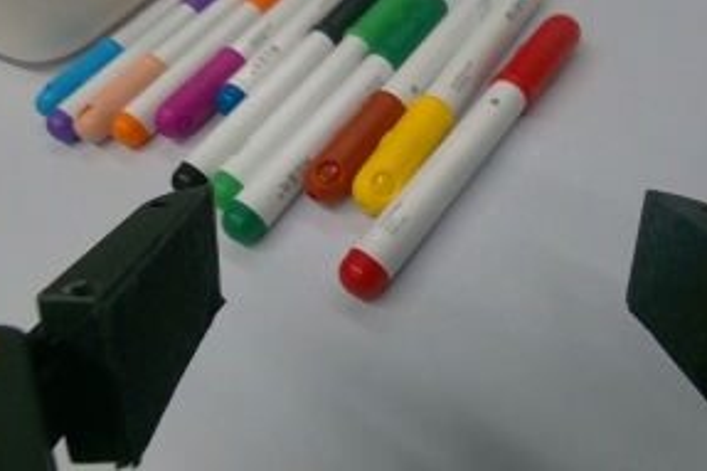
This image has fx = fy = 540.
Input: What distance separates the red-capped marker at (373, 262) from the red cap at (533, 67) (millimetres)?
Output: 96 millimetres.
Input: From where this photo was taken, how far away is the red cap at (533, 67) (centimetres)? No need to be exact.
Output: 20 centimetres.
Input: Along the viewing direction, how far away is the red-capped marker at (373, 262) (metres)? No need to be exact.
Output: 0.16 metres.
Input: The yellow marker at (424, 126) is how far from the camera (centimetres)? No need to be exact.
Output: 19 centimetres.
